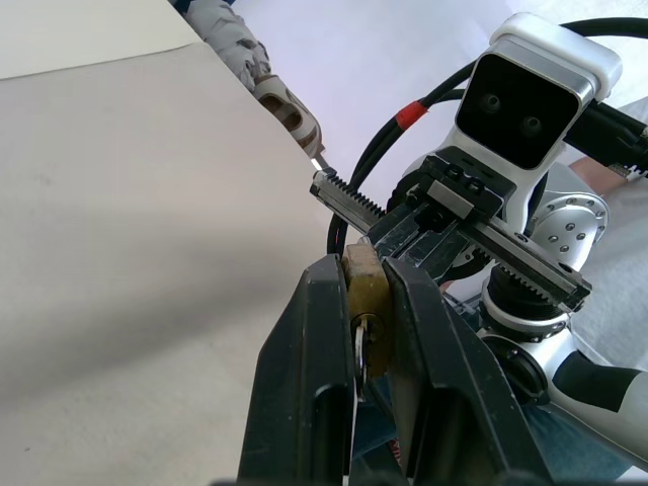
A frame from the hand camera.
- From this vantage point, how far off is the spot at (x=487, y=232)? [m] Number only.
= 0.152
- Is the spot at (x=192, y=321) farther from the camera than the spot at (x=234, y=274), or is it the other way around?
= spot at (x=234, y=274)
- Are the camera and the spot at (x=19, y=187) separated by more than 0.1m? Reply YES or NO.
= YES
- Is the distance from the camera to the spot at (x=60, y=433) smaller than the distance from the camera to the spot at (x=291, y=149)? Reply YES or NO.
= YES
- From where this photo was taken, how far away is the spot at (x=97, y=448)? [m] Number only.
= 0.188
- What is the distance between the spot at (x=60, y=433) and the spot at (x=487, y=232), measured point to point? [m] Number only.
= 0.205
